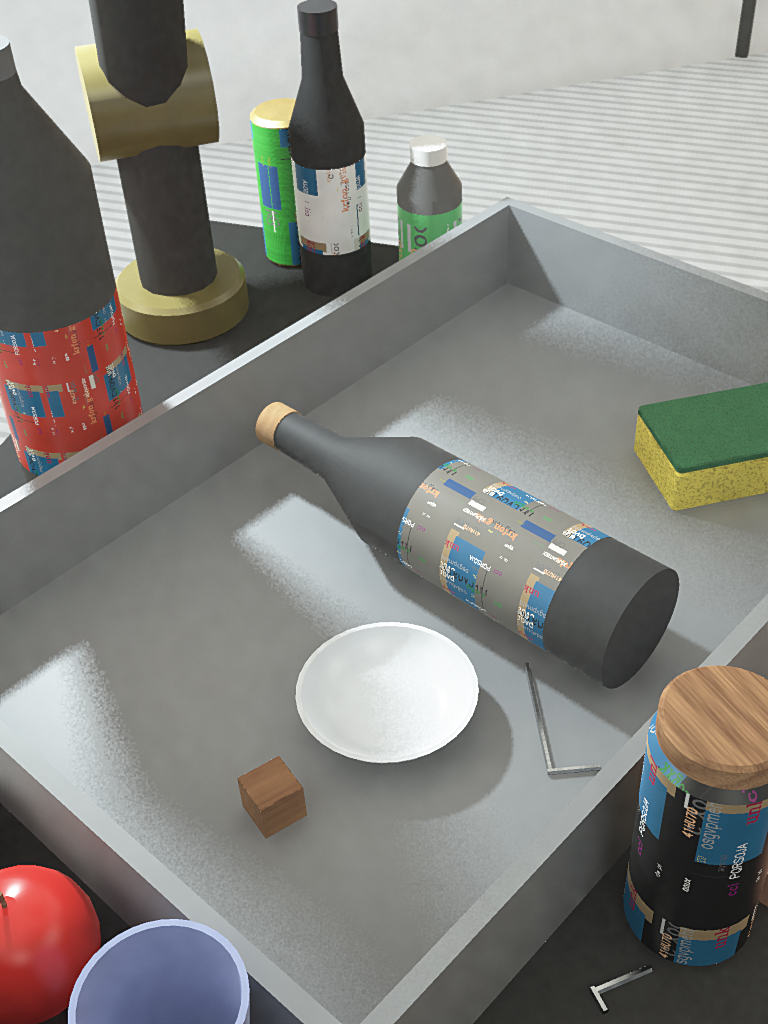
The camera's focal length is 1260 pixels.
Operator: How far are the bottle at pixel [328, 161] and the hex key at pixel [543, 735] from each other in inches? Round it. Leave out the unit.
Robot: 20
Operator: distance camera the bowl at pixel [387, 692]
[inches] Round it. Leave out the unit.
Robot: 28
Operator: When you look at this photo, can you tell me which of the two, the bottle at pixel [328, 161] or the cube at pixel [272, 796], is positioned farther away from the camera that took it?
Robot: bottle
